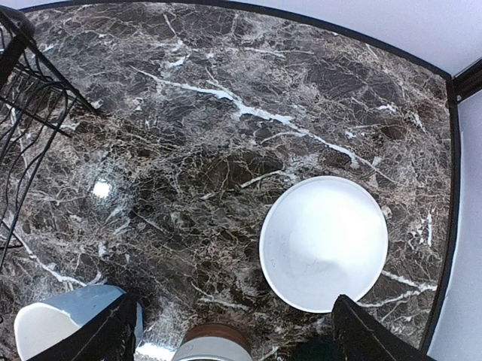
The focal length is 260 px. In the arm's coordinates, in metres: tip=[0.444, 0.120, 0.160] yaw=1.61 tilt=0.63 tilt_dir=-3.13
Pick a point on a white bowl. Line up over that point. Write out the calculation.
White bowl: pixel (324, 241)
Where the gripper would land: (232, 263)
Offset right in the picture ≈ 0.087 m
Offset up in the picture ≈ 0.021 m
Picture right, in the arm's axes = (cos(yaw), sin(yaw)) = (cos(1.61), sin(1.61)) = (-0.039, 0.999)
Picture up, in the arm's axes = (-sin(yaw), cos(yaw)) = (-0.999, -0.039)
Move = offset right × picture right + offset up × picture up = 0.087 × (-0.039, 0.999) + 0.021 × (-0.999, -0.039) = (-0.024, 0.086) m
Target = tip + move = (0.444, 0.120) + (-0.024, 0.086) = (0.420, 0.206) m
Length of the move = √((-0.024)² + 0.086²) = 0.089 m
Lined up to begin with (within 0.02 m)? 0.089 ≥ 0.02, so no
